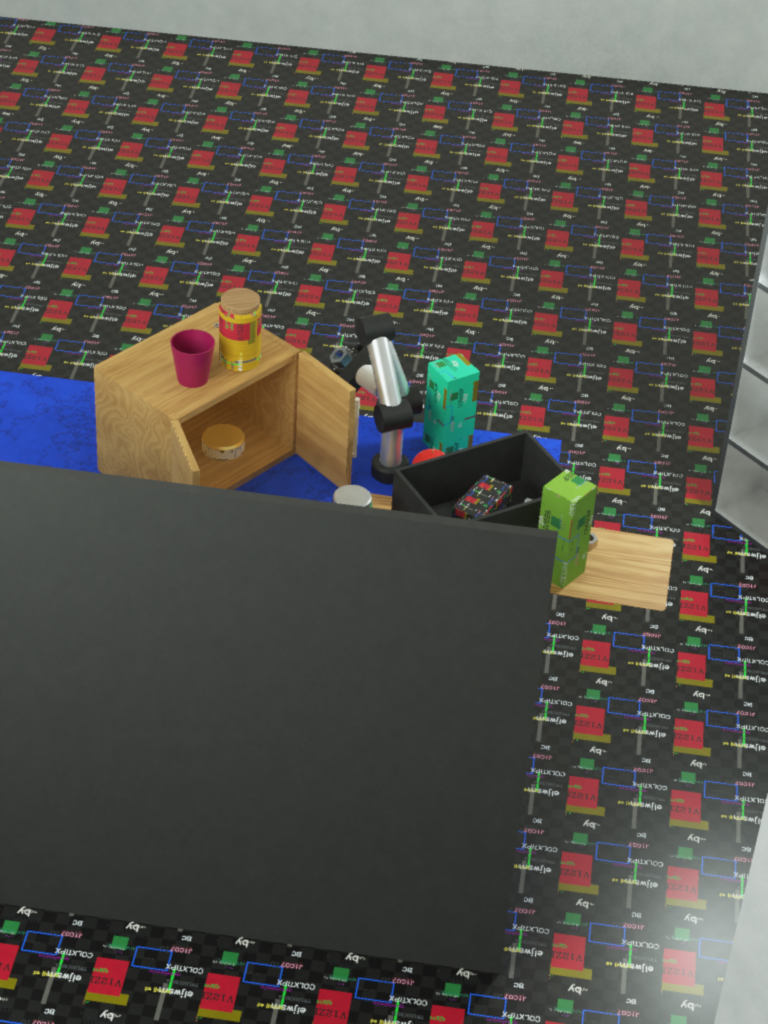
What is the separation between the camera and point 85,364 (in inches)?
225.50

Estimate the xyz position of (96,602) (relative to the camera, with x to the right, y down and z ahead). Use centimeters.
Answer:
(-49.4, 15.5, 378.3)

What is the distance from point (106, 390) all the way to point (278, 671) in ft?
2.37

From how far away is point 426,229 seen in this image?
632.2 centimetres

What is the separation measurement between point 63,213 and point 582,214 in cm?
150.1

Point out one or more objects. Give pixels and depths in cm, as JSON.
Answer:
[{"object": "cup", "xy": [192, 356], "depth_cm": 410.6}, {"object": "nut", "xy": [340, 357], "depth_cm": 456.1}]

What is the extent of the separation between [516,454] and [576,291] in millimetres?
1852

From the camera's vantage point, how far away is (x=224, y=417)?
14.736 feet

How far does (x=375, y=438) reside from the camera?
176.61 inches

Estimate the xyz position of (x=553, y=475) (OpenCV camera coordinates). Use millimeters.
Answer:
(329, -71, 4274)

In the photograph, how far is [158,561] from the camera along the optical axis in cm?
370.5

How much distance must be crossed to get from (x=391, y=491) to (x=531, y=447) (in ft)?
0.95

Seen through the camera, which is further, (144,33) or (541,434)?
(144,33)

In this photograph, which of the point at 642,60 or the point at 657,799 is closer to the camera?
the point at 657,799

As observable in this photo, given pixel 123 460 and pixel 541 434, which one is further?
pixel 541 434

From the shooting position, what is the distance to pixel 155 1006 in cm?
415.0

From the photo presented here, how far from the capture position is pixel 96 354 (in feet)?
18.91

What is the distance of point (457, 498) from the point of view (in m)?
4.34
